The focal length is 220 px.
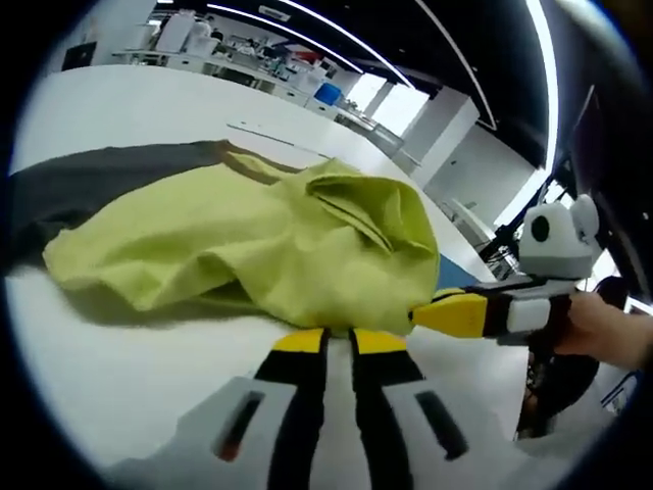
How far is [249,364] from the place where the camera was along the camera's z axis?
3.54 inches

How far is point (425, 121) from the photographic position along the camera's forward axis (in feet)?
12.732

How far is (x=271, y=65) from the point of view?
4.102 m

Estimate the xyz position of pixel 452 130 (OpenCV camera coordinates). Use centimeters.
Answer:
(245.2, -230.8, 362.2)

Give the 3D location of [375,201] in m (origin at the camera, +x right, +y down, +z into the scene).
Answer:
(0.031, -0.030, 0.163)

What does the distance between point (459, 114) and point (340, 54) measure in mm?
4635

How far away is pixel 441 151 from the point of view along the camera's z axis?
13.076ft

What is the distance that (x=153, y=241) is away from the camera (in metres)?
0.089

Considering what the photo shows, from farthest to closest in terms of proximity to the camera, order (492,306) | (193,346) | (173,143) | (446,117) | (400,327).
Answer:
(446,117) > (173,143) > (400,327) > (492,306) > (193,346)

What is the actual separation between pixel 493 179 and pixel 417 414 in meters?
5.444

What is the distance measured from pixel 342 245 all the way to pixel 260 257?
0.056m

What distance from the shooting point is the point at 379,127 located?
2481 mm

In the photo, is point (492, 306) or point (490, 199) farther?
point (490, 199)

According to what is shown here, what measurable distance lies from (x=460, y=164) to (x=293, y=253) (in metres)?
5.657

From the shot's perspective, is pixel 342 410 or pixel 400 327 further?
pixel 400 327

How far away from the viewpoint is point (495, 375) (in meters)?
0.190

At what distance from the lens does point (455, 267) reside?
366 millimetres
